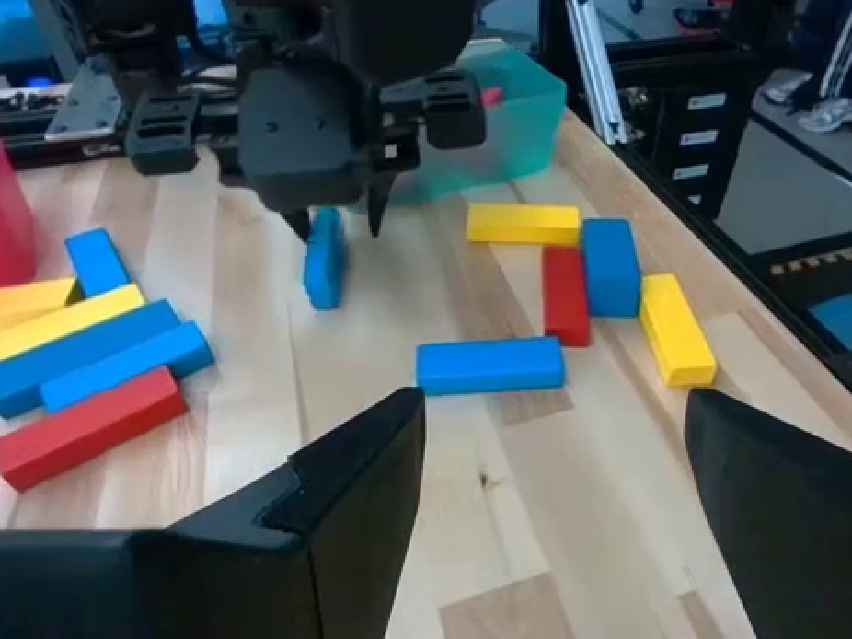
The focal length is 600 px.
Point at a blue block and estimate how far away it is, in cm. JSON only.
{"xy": [519, 363], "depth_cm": 30.4}
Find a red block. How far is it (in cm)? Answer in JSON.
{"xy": [115, 417], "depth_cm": 27.7}
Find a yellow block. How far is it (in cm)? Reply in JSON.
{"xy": [674, 334], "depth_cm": 32.0}
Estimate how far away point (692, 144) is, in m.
0.662
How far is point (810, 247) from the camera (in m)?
1.746
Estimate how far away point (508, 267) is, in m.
0.386
